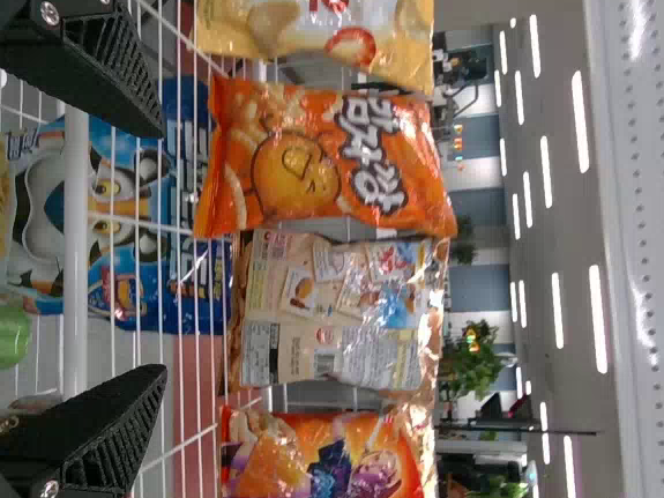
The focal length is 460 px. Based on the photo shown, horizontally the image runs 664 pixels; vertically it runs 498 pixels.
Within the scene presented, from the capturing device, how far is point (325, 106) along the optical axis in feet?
1.352

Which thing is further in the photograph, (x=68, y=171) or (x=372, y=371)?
(x=372, y=371)

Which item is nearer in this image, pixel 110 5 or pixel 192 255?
pixel 110 5

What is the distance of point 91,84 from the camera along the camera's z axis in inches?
5.03

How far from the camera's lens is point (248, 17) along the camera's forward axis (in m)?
0.402

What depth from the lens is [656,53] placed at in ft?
1.282

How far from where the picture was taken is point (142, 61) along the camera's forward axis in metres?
0.142

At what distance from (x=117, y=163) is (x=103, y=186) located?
1.05 inches

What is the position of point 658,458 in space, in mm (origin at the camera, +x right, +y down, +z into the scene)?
(272, 175, 367)

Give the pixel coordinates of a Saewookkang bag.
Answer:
(332,473)

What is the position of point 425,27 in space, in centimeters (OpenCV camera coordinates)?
(9.5, -22.5, 45.6)

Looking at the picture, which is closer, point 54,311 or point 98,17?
point 98,17

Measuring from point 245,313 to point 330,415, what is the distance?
0.124m

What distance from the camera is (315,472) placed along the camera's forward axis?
400 mm

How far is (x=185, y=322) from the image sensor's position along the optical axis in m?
0.453

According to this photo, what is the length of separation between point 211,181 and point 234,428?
213 millimetres

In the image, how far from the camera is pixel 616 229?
0.382 m

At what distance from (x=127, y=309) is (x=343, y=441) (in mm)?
240
